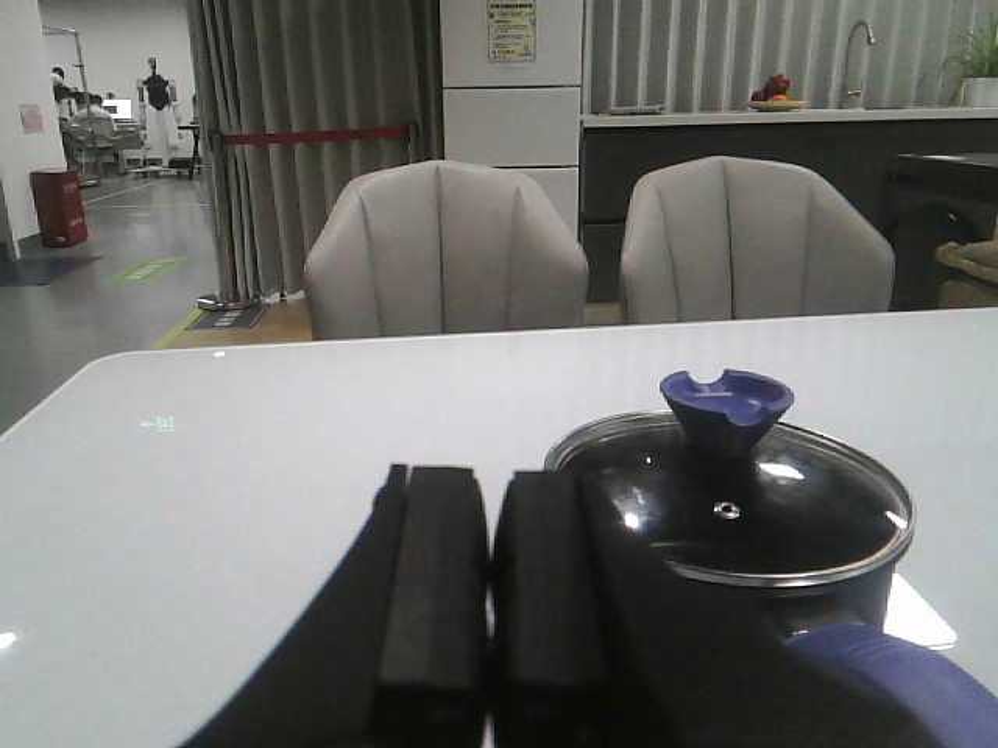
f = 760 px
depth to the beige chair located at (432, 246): 140.6 cm.
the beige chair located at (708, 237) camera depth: 141.2 cm.
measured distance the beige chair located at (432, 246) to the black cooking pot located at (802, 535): 113.5 cm.
